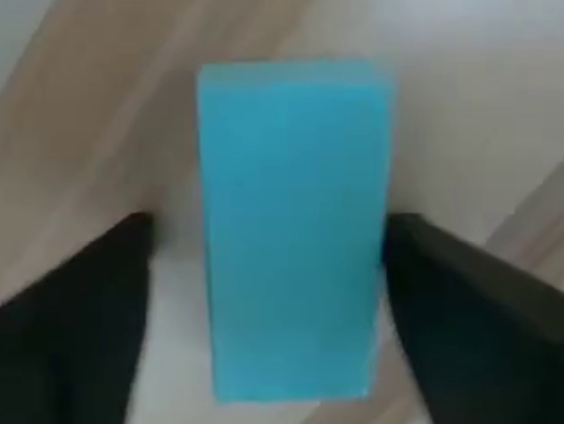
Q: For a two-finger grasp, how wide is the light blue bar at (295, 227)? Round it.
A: Maybe 3 centimetres.
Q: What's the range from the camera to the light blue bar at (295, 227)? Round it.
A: 8 centimetres or so.
